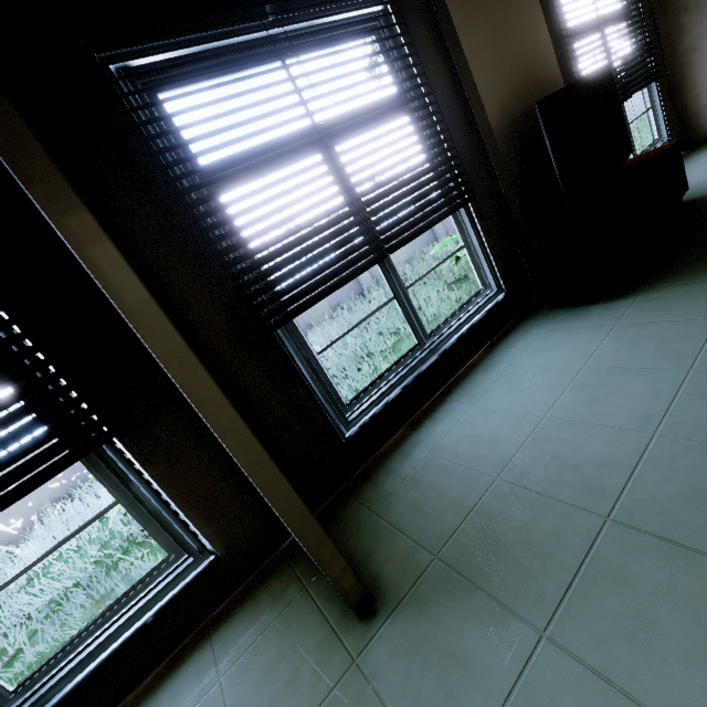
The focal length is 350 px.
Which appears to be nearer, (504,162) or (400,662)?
(400,662)

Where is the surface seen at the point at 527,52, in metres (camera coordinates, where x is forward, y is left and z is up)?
(3.19, -1.57, 2.72)

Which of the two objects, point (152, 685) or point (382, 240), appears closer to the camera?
point (152, 685)

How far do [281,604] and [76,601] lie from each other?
10.4 feet

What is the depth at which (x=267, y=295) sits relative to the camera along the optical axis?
2080 millimetres

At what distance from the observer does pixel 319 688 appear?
1.35 m

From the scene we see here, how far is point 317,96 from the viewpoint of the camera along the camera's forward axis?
87.2 inches

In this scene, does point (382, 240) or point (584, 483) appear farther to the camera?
point (382, 240)

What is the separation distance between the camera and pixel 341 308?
952 centimetres

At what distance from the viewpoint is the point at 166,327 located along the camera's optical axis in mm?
1130

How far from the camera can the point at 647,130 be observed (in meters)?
10.7

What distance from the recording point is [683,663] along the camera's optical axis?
3.12 feet

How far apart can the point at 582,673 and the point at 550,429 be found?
109 centimetres

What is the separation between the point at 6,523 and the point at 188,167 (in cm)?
783

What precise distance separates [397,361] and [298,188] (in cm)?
134

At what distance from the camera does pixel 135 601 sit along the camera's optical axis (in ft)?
5.87

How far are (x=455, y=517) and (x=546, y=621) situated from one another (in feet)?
1.85

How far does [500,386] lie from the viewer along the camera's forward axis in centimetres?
246

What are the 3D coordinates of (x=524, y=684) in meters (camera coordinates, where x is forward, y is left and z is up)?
(1.07, -0.52, -1.01)

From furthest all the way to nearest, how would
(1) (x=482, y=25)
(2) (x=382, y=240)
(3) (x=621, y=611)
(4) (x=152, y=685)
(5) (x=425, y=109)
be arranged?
(1) (x=482, y=25), (5) (x=425, y=109), (2) (x=382, y=240), (4) (x=152, y=685), (3) (x=621, y=611)

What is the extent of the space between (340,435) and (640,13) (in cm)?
640

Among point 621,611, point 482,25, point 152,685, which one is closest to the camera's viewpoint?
point 621,611

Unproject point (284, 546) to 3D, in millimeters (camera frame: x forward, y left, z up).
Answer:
(2158, 422, -1177)
